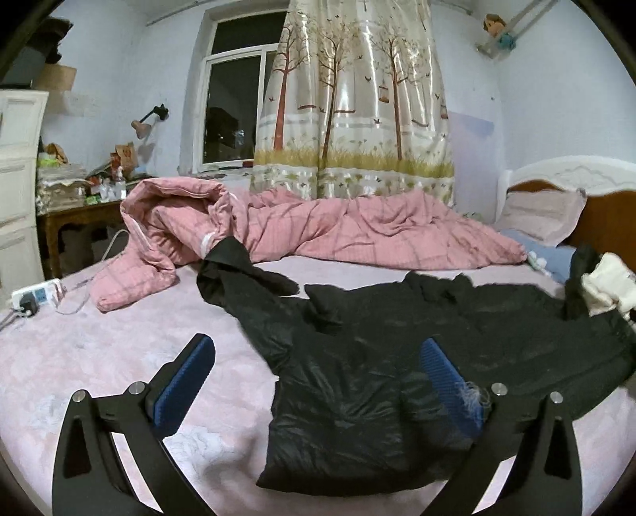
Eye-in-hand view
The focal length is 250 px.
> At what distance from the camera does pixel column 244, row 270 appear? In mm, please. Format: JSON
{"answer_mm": 402}
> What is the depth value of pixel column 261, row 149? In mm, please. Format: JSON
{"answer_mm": 1219}
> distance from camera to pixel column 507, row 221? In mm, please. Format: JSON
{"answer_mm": 959}
